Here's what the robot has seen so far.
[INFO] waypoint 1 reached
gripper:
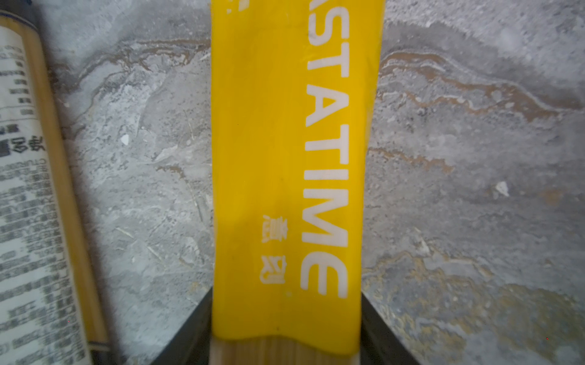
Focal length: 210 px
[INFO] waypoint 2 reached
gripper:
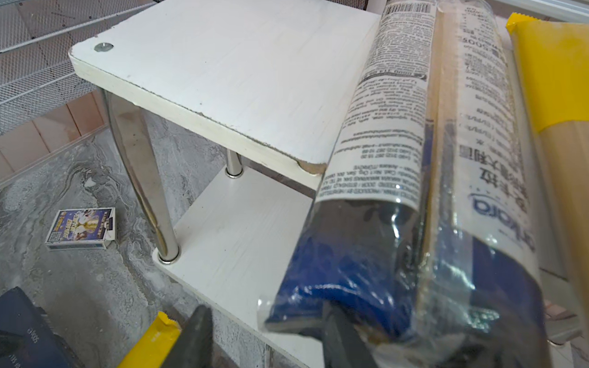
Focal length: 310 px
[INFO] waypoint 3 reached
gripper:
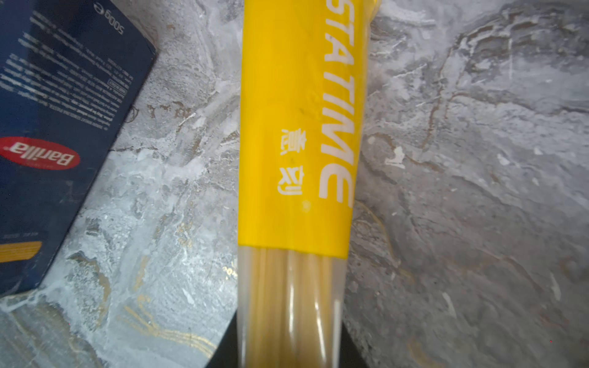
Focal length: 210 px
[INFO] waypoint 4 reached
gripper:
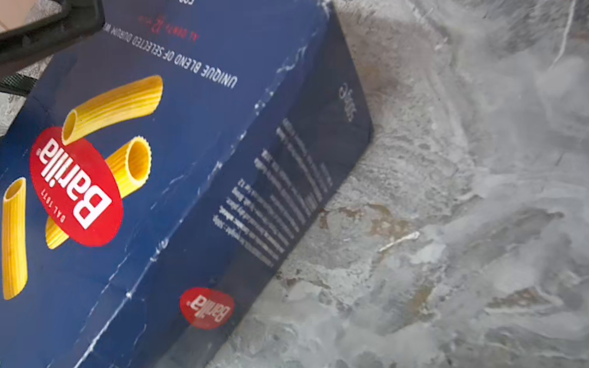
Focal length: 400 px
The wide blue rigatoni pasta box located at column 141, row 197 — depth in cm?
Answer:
12.6 cm
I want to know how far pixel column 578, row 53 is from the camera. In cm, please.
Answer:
18.9 cm
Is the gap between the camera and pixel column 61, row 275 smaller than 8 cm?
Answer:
no
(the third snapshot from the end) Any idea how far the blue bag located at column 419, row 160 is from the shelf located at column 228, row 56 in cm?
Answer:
14.7 cm
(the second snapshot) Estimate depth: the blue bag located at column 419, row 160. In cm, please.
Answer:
12.6 cm
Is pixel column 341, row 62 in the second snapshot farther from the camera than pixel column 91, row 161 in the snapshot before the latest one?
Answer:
yes
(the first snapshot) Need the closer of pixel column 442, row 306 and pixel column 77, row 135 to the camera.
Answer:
pixel column 442, row 306
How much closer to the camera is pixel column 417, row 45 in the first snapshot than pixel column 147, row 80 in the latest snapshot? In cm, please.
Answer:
3.9 cm
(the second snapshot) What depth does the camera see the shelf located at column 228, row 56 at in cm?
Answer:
20.7 cm
